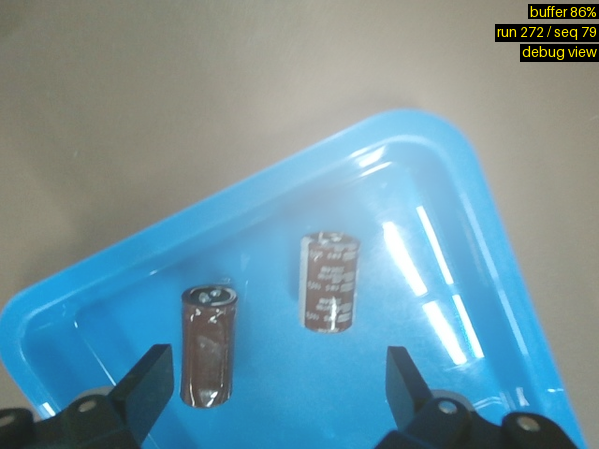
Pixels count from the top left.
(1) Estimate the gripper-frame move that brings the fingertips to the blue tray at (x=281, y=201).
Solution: right 0.0 inches; up 2.9 inches; forward 0.6 inches
